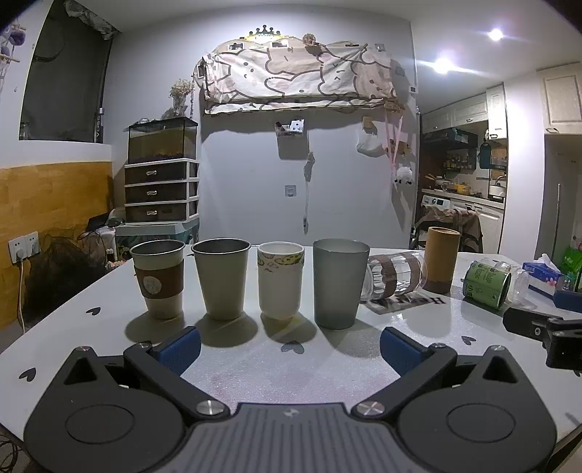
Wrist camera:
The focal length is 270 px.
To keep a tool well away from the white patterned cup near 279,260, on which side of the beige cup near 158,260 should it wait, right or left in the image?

Left

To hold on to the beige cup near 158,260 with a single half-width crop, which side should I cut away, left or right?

Right

